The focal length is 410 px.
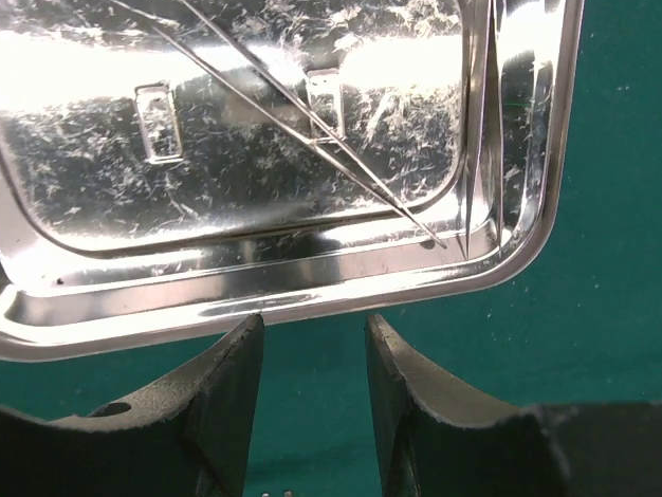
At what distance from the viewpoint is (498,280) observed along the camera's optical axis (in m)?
0.189

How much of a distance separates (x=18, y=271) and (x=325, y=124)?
0.431ft

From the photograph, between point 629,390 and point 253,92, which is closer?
point 253,92

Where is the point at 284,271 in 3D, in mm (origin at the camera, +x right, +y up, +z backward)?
(-19, -10, -176)

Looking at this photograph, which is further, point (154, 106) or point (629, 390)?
point (629, 390)

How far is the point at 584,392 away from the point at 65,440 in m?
0.263

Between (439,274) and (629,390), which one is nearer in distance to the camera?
(439,274)

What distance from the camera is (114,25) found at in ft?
0.440

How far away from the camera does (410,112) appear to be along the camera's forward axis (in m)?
0.158

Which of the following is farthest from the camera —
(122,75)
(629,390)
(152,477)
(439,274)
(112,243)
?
(629,390)

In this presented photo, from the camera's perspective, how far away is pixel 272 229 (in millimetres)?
168

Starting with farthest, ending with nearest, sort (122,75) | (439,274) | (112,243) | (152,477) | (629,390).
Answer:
(629,390) → (439,274) → (112,243) → (122,75) → (152,477)

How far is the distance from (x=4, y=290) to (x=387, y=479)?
16.1 centimetres

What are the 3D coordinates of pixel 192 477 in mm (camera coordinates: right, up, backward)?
(-23, -39, -69)

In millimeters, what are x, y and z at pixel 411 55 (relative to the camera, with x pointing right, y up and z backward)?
(30, 71, -150)

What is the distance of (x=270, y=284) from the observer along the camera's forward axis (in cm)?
17.7

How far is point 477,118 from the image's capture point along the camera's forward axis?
0.162 metres

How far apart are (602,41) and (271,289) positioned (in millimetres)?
167

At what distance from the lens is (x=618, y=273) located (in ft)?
0.663

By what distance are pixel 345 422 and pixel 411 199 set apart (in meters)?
0.121

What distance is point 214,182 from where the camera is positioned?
0.516ft

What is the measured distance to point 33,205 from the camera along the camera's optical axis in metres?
0.152
